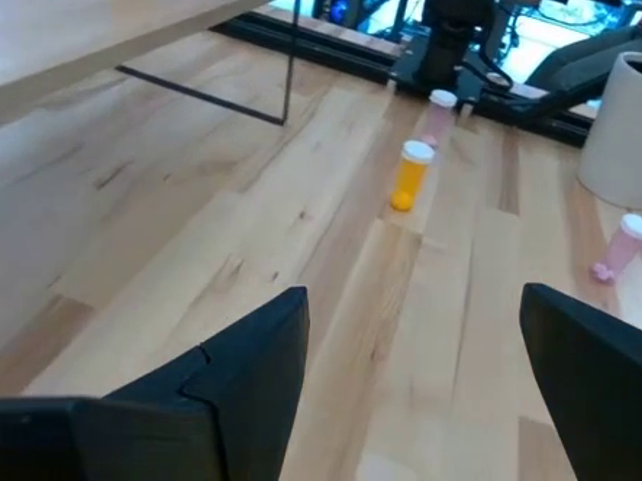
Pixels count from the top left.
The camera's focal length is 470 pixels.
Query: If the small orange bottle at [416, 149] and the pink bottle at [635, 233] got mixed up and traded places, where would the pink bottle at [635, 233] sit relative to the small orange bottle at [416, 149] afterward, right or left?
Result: left
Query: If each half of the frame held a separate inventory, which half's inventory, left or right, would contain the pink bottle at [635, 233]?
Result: right
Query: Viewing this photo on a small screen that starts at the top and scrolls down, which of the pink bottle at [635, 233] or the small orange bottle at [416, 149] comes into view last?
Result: the pink bottle
